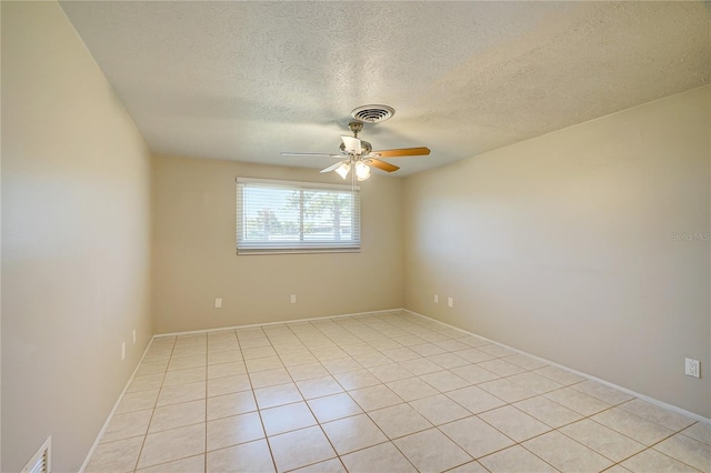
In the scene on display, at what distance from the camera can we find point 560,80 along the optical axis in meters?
2.14

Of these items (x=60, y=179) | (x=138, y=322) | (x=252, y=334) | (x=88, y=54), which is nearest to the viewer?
(x=60, y=179)

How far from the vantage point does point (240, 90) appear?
2264 mm

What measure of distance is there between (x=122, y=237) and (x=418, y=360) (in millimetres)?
2911

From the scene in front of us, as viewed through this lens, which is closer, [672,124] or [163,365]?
[672,124]

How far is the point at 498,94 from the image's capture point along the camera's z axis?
2350mm

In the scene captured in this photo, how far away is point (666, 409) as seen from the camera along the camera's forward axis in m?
2.37

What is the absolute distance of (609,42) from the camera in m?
1.72

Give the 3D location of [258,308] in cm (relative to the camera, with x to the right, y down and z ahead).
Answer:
(-137, 101, 454)

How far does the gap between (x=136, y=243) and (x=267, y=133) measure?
5.41ft

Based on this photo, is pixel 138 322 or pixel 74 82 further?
pixel 138 322

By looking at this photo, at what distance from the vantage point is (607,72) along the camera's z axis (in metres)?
2.03

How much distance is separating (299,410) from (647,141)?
334cm

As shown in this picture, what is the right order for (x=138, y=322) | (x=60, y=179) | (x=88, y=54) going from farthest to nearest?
(x=138, y=322), (x=88, y=54), (x=60, y=179)

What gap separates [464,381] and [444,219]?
7.72 feet

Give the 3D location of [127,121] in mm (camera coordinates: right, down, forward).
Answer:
(-1888, -951, 2666)

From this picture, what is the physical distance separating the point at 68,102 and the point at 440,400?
296cm

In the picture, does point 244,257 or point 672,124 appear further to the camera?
point 244,257

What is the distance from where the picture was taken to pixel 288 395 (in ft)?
8.43

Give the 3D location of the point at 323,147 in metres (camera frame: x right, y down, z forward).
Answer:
(-0.36, -1.01, 3.66)

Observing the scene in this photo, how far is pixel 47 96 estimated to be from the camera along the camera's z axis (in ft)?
4.45

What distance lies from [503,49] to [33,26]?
2151 millimetres

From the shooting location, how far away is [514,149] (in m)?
3.55
